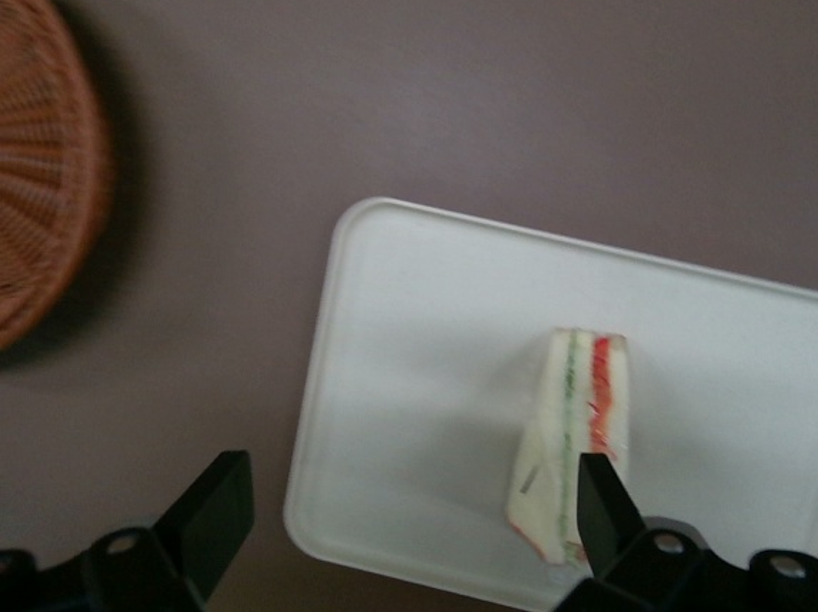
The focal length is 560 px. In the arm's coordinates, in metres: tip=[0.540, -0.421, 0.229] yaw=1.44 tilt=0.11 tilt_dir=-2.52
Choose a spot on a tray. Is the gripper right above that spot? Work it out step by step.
Tray: at (428, 347)
Where the gripper would land: (466, 332)
Offset right in the image ≈ -0.026 m
Offset up in the image ≈ -0.010 m
Image right, in the arm's axes = (cos(yaw), sin(yaw)) = (cos(1.44), sin(1.44)) = (0.130, 0.991)
Image up, in the arm's axes = (-sin(yaw), cos(yaw)) = (-0.991, 0.130)
Move = offset right * image right + offset up * image up = -0.026 * (0.130, 0.991) + (-0.010) * (-0.991, 0.130) = (0.007, -0.027) m
New position = tip + move = (0.540, -0.421) + (0.007, -0.027) = (0.547, -0.448) m
Distance to move = sqrt(0.007^2 + (-0.027)^2) = 0.028 m
Lined up (within 0.02 m)? 0.028 >= 0.02, so no
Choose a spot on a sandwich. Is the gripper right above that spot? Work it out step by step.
Sandwich: at (576, 440)
Where the gripper would land: (466, 332)
Offset right in the image ≈ 0.068 m
Offset up in the image ≈ -0.056 m
Image right, in the arm's axes = (cos(yaw), sin(yaw)) = (cos(1.44), sin(1.44)) = (0.130, 0.991)
Image up, in the arm's axes = (-sin(yaw), cos(yaw)) = (-0.991, 0.130)
Move = offset right * image right + offset up * image up = 0.068 * (0.130, 0.991) + (-0.056) * (-0.991, 0.130) = (0.064, 0.060) m
New position = tip + move = (0.540, -0.421) + (0.064, 0.060) = (0.604, -0.361) m
Distance to move = sqrt(0.064^2 + 0.060^2) = 0.088 m
Lined up (within 0.02 m)? 0.088 >= 0.02, so no
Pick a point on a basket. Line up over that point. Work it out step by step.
Basket: at (43, 161)
Where the gripper would land: (466, 332)
Offset right in the image ≈ -0.285 m
Offset up in the image ≈ 0.122 m
Image right, in the arm's axes = (cos(yaw), sin(yaw)) = (cos(1.44), sin(1.44)) = (0.130, 0.991)
Image up, in the arm's axes = (-sin(yaw), cos(yaw)) = (-0.991, 0.130)
Move = offset right * image right + offset up * image up = -0.285 * (0.130, 0.991) + 0.122 * (-0.991, 0.130) = (-0.158, -0.267) m
New position = tip + move = (0.540, -0.421) + (-0.158, -0.267) = (0.382, -0.688) m
Distance to move = sqrt((-0.158)^2 + (-0.267)^2) = 0.310 m
Lined up before the move (within 0.02 m)? 0.310 >= 0.02, so no
